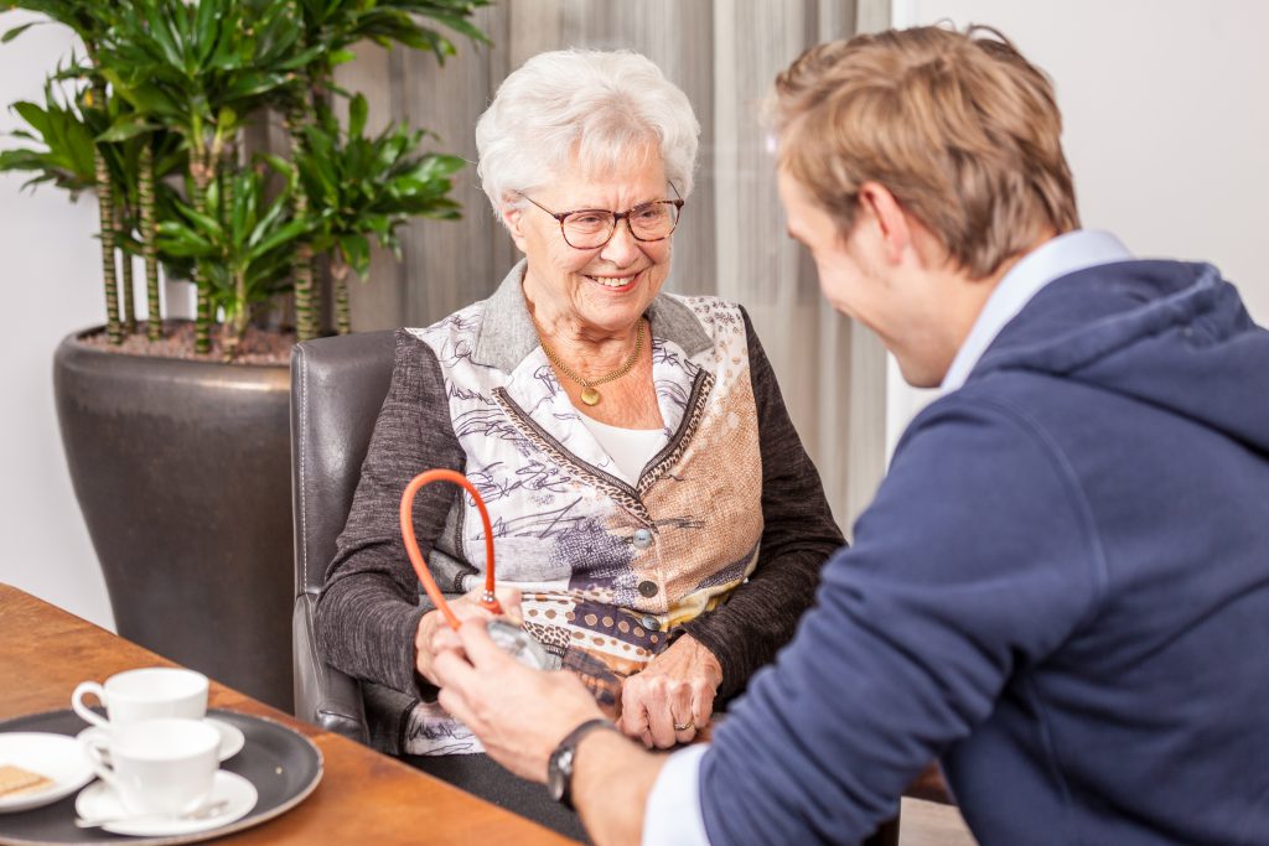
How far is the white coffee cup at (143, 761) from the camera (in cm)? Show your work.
Endpoints: (82, 744), (221, 744)
Physical size ≈ 10.2 cm
Size in the image = 221 - 82 = 139 px
Focal length ≈ 1420 px
Depth = focal length * physical size / size in the image = 1420 * 10.2 / 139 = 104.2 cm
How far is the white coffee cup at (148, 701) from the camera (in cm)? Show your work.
Endpoints: (71, 703), (209, 689)
Physical size ≈ 10.9 cm
Size in the image = sqrt((209 - 71)^2 + (703 - 689)^2) = 139 px
Depth = focal length * physical size / size in the image = 1420 * 10.9 / 139 = 111.4 cm
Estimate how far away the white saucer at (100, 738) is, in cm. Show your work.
Endpoints: (87, 727), (245, 744)
Physical size ≈ 13.2 cm
Size in the image = sqrt((245 - 87)^2 + (744 - 727)^2) = 159 px
Depth = focal length * physical size / size in the image = 1420 * 13.2 / 159 = 117.9 cm
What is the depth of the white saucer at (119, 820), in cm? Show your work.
Endpoints: (77, 815), (258, 798)
Physical size ≈ 13.6 cm
Size in the image = sqrt((258 - 77)^2 + (815 - 798)^2) = 182 px
Depth = focal length * physical size / size in the image = 1420 * 13.6 / 182 = 106.1 cm
